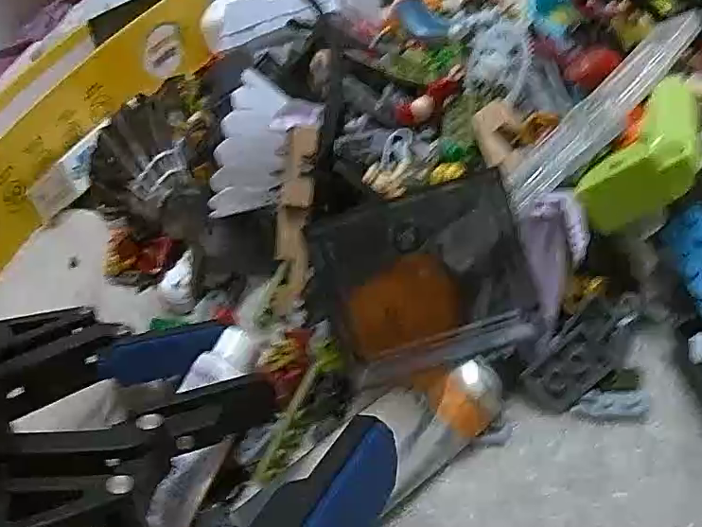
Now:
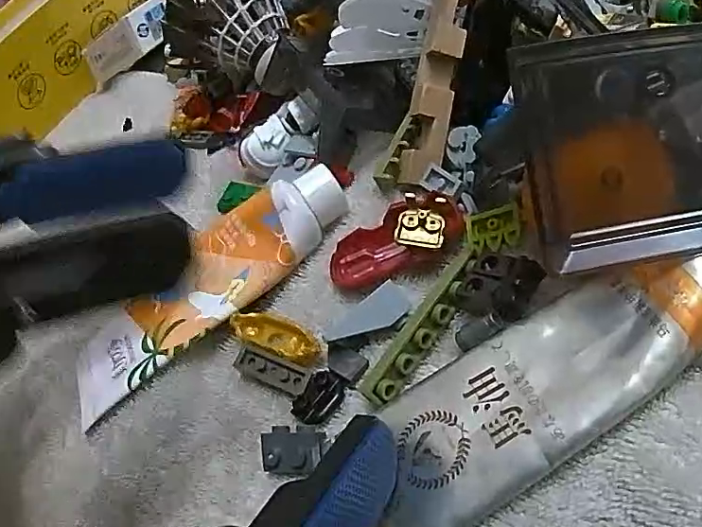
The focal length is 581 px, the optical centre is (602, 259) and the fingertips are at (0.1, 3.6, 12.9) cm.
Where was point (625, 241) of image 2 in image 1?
[408, 357]
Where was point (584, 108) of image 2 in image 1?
[371, 256]
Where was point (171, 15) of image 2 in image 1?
[94, 171]
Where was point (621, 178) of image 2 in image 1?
[398, 310]
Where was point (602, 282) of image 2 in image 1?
[401, 387]
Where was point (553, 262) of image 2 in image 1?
[355, 379]
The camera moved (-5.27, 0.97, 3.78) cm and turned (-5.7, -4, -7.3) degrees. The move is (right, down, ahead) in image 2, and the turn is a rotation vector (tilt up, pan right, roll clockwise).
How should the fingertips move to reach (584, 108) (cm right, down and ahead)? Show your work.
Same point in image 1: (371, 256)
Lens distortion: too large to triangulate
Depth by eye ≈ 12.4 cm
Right of the camera = (x − centre x) × depth ÷ focal length = (584 − 602) × 12.4 ÷ 581 = -0.4 cm
Down from the camera = (y − centre y) × depth ÷ focal length = (108 − 259) × 12.4 ÷ 581 = -3.2 cm
From the fingertips = (right, down, depth) − fingertips = (-0.4, -3.2, 12.4) − (0.1, 3.6, 12.9) = (-0.5, -6.8, -0.5) cm
Would the fingertips close on that exact spot? no
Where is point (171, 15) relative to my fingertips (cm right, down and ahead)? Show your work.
Same point in image 1: (94, 171)
Lens distortion: too large to triangulate
Depth by eye ≈ 19.2 cm
Right of the camera ≈ -19.6 cm
Down from the camera ≈ -11.1 cm
From the fingertips = (right, down, depth) − fingertips = (-19.6, -11.1, 19.2) − (0.1, 3.6, 12.9) = (-19.7, -14.7, 6.3) cm
Would the fingertips close on that exact spot? no
